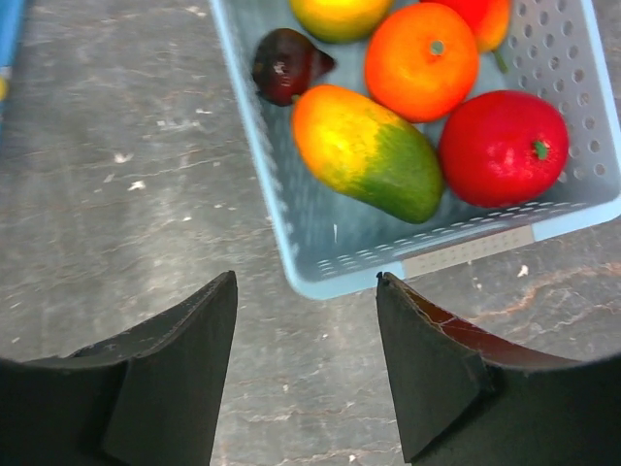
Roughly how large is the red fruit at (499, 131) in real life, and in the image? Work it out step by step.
True span ≈ 7.2 cm
Edge pixels: (489, 93), (519, 202)
Span in pixels = √((519 - 489)² + (202 - 93)²) = 113 px
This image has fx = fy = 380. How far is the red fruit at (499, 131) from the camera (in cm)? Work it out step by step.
Distance = focal length · true span / span in pixels = 380 · 7.2 / 113 = 24.2 cm
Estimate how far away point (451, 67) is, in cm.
24.1
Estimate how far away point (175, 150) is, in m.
0.29
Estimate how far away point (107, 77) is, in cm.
29.0
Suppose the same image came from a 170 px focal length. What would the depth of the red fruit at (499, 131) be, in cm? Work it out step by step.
Distance = focal length · true span / span in pixels = 170 · 7.2 / 113 = 10.8 cm
